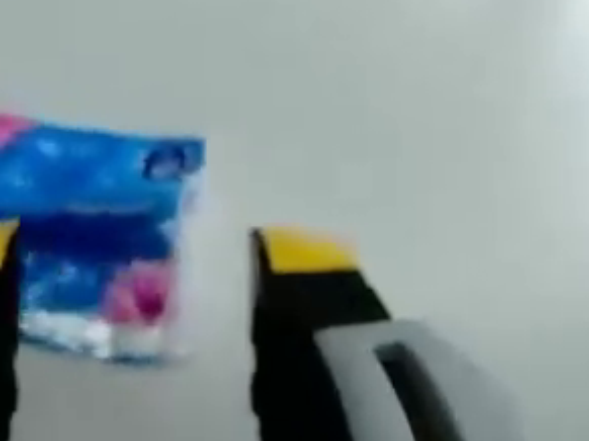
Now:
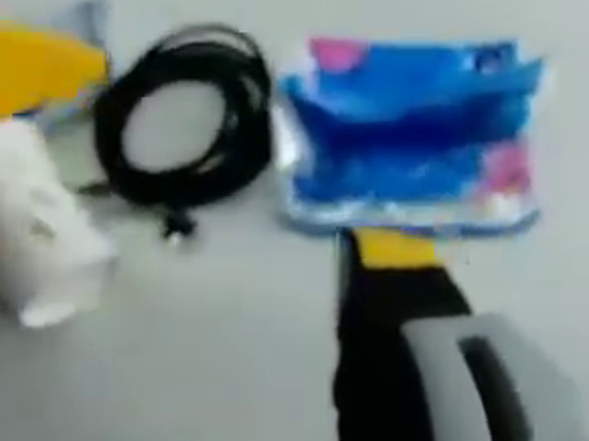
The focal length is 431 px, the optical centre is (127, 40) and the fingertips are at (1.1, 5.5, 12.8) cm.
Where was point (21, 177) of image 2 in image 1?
out of view
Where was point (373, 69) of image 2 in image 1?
[28, 153]
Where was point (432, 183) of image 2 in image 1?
[77, 291]
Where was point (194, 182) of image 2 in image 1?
out of view
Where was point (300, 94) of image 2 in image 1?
out of view
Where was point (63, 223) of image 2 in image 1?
out of view
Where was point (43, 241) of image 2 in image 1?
out of view
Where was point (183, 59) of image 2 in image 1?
out of view
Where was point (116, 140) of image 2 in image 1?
out of view
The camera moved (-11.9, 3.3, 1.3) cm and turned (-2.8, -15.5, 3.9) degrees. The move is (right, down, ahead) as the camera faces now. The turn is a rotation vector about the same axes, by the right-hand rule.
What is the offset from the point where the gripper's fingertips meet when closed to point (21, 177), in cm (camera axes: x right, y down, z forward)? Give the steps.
Same point in image 1: out of view, so can't triangulate
Depth ≈ 17.4 cm
Right of the camera ≈ -4.6 cm
Down from the camera ≈ 5.8 cm
From the fingertips = (right, down, depth) - fingertips = (-4.6, 5.8, 17.4) - (1.1, 5.5, 12.8) = (-5.7, 0.3, 4.6) cm
Between the fingers? no
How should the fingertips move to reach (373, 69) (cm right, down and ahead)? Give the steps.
Same point in image 1: (28, 153)
Lens distortion: too large to triangulate
Depth ≈ 20.1 cm
Right of the camera ≈ 13.0 cm
Down from the camera ≈ 1.5 cm
From the fingertips = (right, down, depth) - fingertips = (13.0, 1.5, 20.1) - (1.1, 5.5, 12.8) = (11.9, -4.0, 7.3) cm
Between the fingers? no
